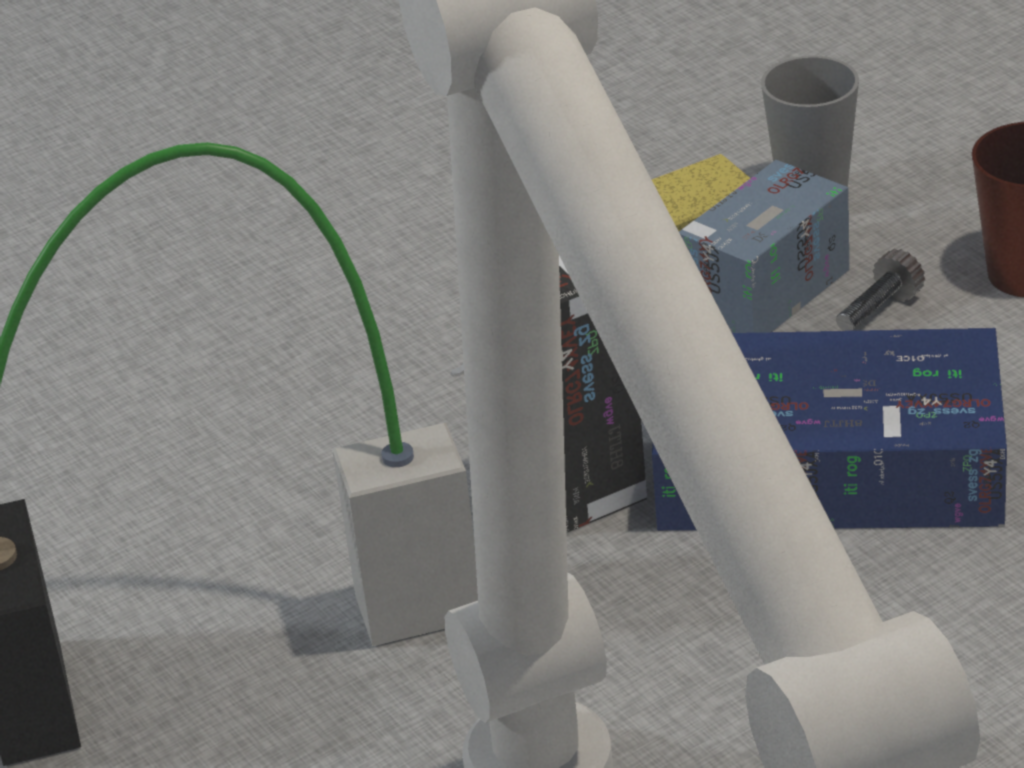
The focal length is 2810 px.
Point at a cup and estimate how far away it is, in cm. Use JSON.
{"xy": [812, 114], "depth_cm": 215.4}
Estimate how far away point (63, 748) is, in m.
1.813
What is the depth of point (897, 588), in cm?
187.4
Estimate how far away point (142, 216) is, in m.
2.313
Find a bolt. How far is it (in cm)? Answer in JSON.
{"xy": [890, 283], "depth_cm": 210.8}
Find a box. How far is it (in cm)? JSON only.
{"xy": [771, 246], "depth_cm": 206.8}
